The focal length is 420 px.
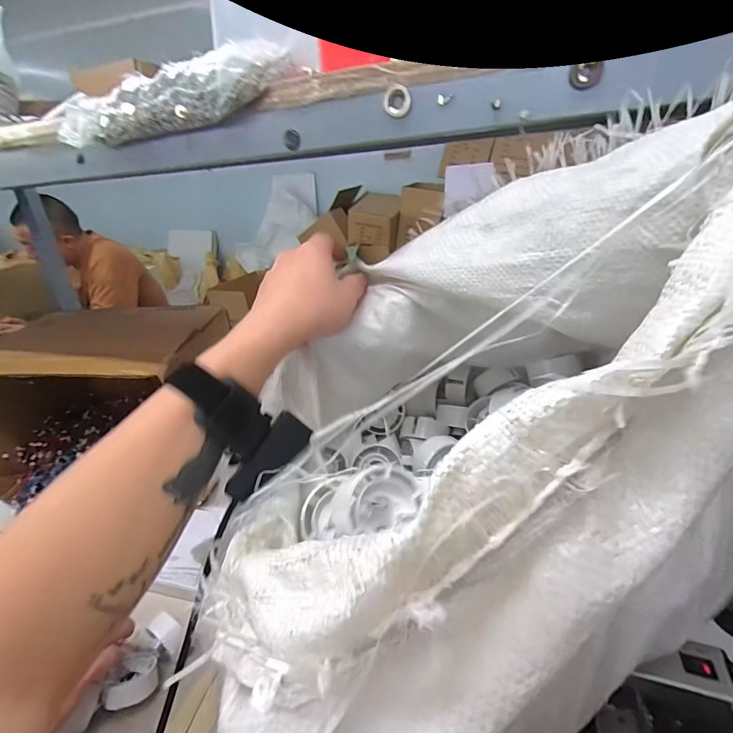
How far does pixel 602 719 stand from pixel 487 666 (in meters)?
0.294

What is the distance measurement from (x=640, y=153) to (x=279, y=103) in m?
0.240

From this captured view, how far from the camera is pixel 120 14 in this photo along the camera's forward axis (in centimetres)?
125.1

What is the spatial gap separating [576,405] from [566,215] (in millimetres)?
170

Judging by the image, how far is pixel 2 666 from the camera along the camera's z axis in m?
0.178

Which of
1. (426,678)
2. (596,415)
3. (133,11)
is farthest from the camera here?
(133,11)

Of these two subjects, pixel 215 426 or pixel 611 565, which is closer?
pixel 611 565

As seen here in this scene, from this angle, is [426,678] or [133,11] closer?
[426,678]

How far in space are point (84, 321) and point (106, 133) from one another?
52.0cm

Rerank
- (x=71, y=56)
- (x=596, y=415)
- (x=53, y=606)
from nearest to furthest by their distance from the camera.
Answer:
(x=596, y=415), (x=53, y=606), (x=71, y=56)

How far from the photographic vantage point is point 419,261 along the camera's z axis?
32.1 centimetres

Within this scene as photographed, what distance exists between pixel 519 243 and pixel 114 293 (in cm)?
163.8

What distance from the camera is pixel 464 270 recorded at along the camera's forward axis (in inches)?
11.65

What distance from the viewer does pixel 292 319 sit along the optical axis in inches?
11.50

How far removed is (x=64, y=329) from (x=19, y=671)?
700 millimetres

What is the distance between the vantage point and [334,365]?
1.234 feet

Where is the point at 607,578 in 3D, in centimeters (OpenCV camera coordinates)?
(7.2, 6.4, 12.5)

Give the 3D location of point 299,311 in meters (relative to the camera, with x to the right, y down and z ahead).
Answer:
(-0.047, -0.039, 0.296)

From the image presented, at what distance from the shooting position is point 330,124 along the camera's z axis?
0.304 metres

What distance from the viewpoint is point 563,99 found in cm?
26.1

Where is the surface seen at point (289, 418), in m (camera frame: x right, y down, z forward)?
(-0.058, 0.039, 0.313)

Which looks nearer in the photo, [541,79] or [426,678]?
[426,678]

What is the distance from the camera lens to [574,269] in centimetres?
25.2
